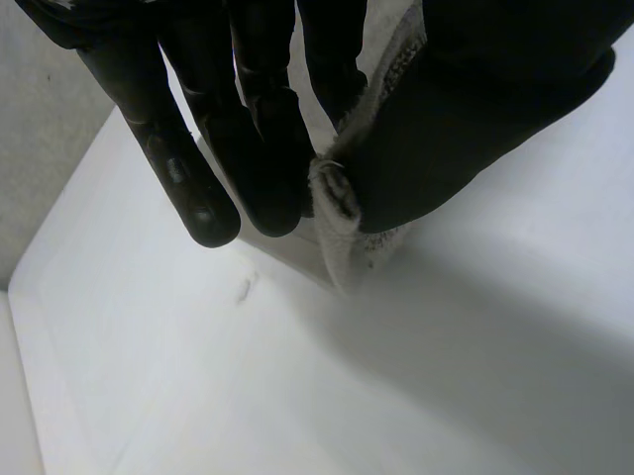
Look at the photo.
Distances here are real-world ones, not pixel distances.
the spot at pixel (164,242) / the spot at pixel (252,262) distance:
5.3 inches.
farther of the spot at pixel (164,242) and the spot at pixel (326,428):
The spot at pixel (164,242).
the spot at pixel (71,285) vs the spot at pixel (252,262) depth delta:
7.6 inches.
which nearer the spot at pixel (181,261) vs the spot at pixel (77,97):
The spot at pixel (181,261).
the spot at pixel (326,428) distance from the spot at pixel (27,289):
23.2 inches.
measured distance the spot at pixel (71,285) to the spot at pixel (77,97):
14.0 inches.
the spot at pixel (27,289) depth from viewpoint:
23.2 inches.
